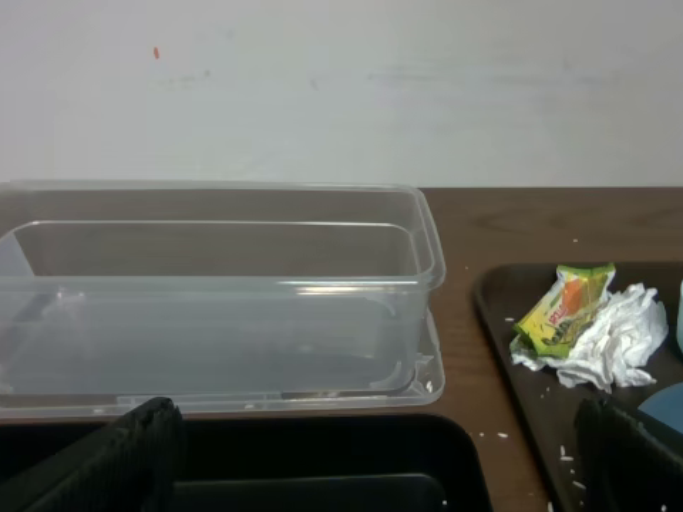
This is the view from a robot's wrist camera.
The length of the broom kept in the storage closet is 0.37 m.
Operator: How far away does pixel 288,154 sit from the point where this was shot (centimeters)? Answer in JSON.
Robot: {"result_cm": 58.5}
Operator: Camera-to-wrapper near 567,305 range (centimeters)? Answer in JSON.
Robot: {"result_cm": 34.8}
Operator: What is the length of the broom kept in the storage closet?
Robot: The broom kept in the storage closet is 0.37 m long.
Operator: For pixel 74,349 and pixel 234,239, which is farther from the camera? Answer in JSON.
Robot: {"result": "pixel 234,239"}
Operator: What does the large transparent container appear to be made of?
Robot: The large transparent container appears to be made of clear plastic.
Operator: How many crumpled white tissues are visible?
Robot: One crumpled white tissue.
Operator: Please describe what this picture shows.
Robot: The picture shows a clear container and a black tray on a brown wood-grain table, beside a dark tray holding a crumpled wrapper, a white tissue and small white scraps, with a pale wall behind.
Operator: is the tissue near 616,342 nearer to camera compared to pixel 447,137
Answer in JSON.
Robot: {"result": true}
